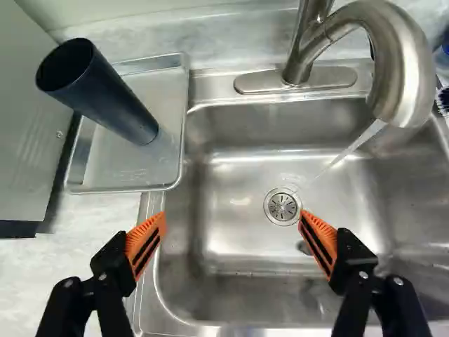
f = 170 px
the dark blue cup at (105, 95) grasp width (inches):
3
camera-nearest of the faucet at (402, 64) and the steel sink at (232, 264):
faucet
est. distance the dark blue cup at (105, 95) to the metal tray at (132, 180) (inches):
6
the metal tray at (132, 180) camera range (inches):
13
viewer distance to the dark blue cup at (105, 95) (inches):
9
